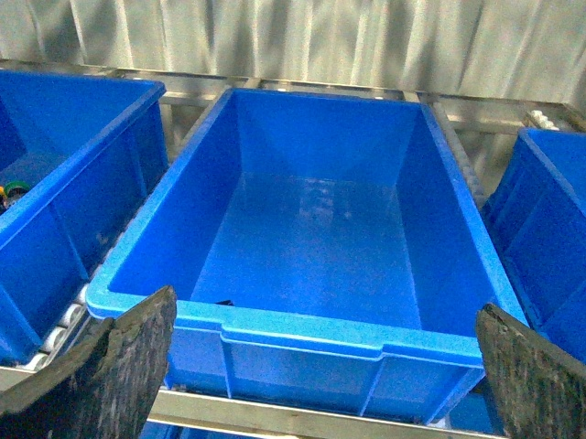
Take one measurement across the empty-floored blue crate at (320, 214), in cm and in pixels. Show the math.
Actual size: about 35.6 cm
Edge pixels: (131, 224), (505, 275)
Size in pixels = sqrt((505 - 131)^2 + (275 - 224)^2) = 377 px
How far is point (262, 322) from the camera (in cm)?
27.9
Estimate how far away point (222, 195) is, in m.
0.637
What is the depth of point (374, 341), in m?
0.268
